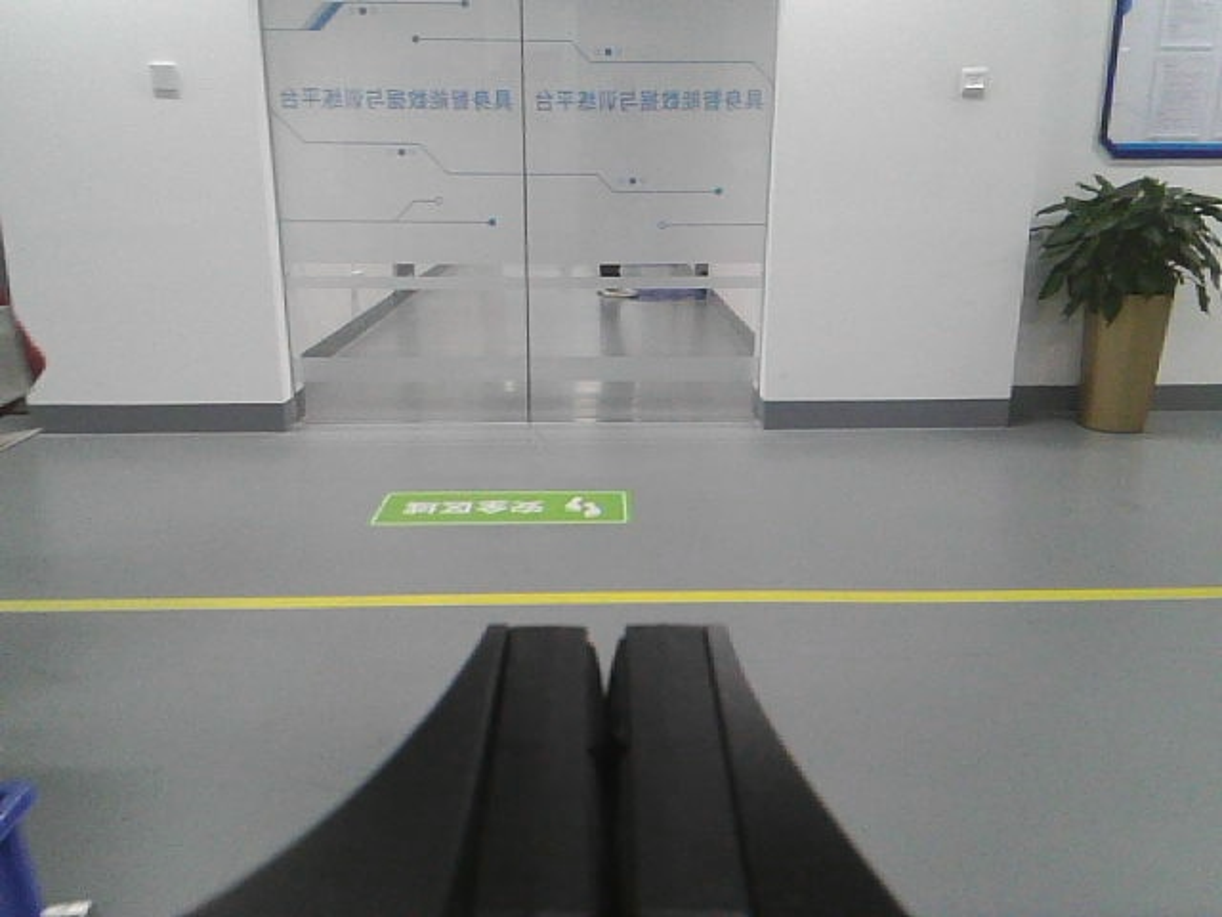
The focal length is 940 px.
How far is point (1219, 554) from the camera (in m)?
2.50
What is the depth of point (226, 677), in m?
1.93
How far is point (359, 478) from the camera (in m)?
3.13
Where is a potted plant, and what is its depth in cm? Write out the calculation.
Location: (1135, 239)
Edges: (1129, 184), (1129, 430)
Size in pixels = 430 − 184 = 246 px
True size ≈ 93.6 cm
Depth = focal length × true size ÷ size in pixels = 940 × 93.6 ÷ 246 = 357.7 cm
